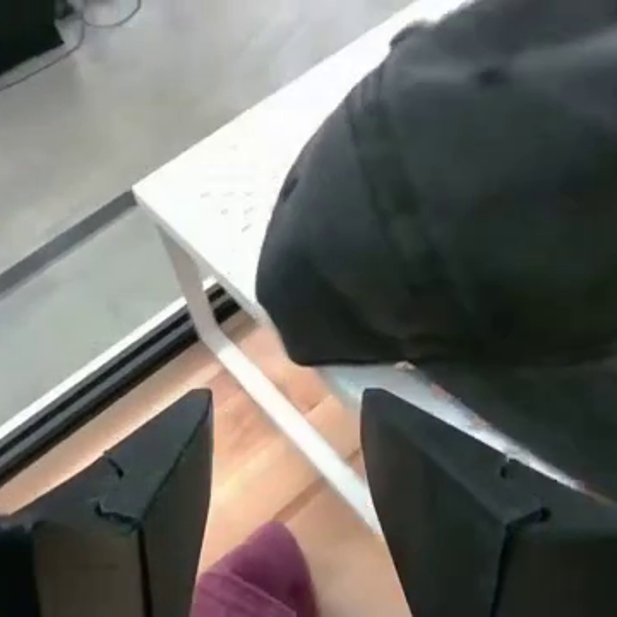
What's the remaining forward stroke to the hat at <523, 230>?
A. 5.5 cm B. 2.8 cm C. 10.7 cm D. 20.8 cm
A
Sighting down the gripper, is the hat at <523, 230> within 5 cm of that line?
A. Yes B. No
B
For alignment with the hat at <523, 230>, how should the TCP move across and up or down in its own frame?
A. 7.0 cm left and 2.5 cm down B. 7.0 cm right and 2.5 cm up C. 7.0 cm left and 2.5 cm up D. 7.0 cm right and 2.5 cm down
B
